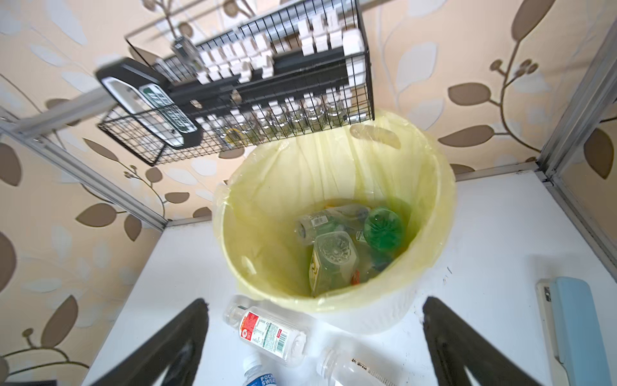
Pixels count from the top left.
What distance separates pixel (542,309) from the camera?
(1) 34.0 centimetres (2) 12.1 centimetres (3) 20.3 centimetres
1
Less than 20 centimetres between the lens and pixel (379,355)?
(1) Yes (2) No
2
Pixel (341,367) — depth?
(1) 34.3 centimetres (2) 56.3 centimetres
1
Pixel (95,213) vs pixel (287,114): how much deeper into the scene is the first?
(1) 56.3 centimetres (2) 26.4 centimetres (3) 38.5 centimetres (4) 82.2 centimetres
3
